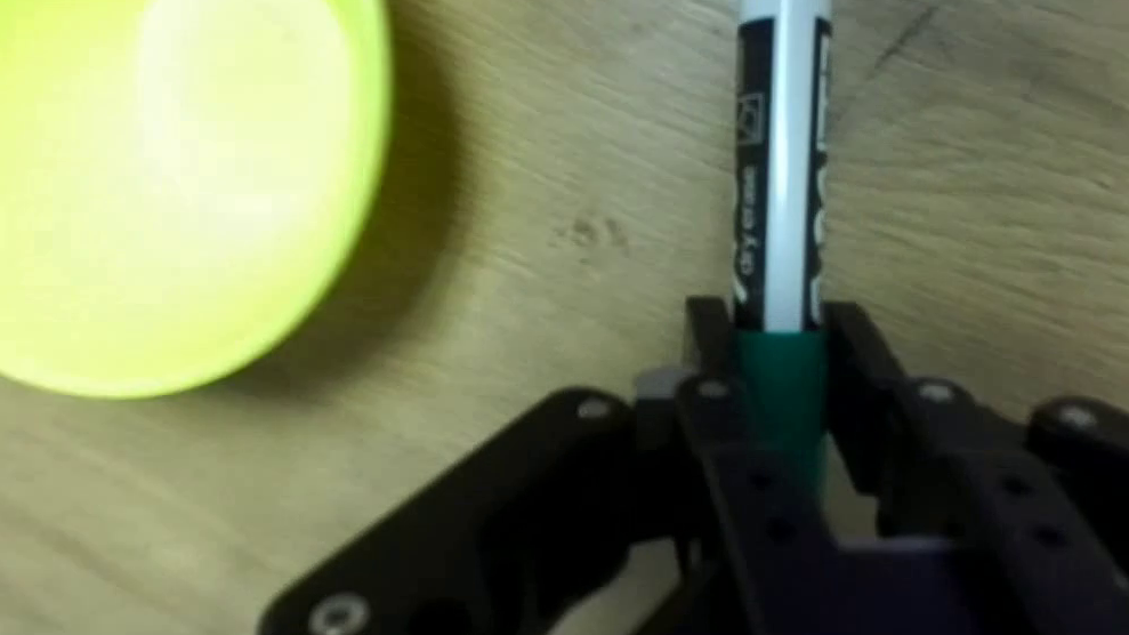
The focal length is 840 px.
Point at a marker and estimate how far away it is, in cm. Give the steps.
Position in the image: (785, 9)
Edges: (737, 128), (824, 130)
Apparent size = √((824 - 737)² + (130 - 128)²) = 87 px
Physical size ≈ 1.6 cm
Distance from the camera = focal length · physical size / apparent size = 840 · 1.6 / 87 = 15.4 cm
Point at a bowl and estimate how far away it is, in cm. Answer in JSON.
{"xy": [130, 69], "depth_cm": 26.9}
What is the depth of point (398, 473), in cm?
27.9
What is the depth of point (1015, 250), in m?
0.23
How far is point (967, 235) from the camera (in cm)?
23.1
